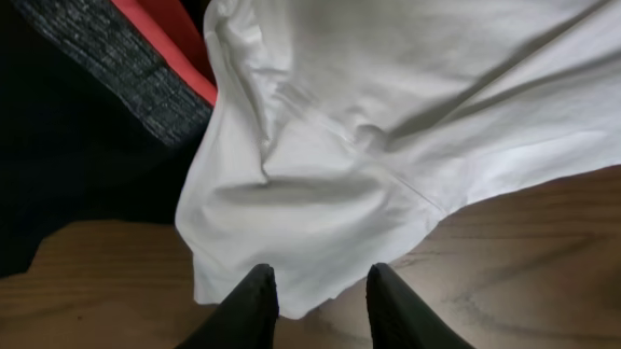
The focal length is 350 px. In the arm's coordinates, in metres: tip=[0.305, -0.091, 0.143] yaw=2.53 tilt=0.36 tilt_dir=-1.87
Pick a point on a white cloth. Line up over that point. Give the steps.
White cloth: pixel (435, 85)
Where the gripper would land: (345, 183)
Error right in the image: about 0.058 m
Error up in the image: about 0.066 m
Image right, in the arm's axes = (cos(yaw), sin(yaw)) = (cos(2.53), sin(2.53)) = (-0.819, 0.574)
Image up, in the arm's axes = (-sin(yaw), cos(yaw)) = (-0.574, -0.819)
Move = error right * image right + error up * image up = 0.058 * (-0.819, 0.574) + 0.066 * (-0.574, -0.819) = (-0.085, -0.021) m
Target = tip + move = (0.305, -0.091) + (-0.085, -0.021) = (0.220, -0.112) m
Length of the move = sqrt((-0.085)^2 + (-0.021)^2) = 0.088 m
Already lined up (within 0.02 m)? 0.088 >= 0.02, so no
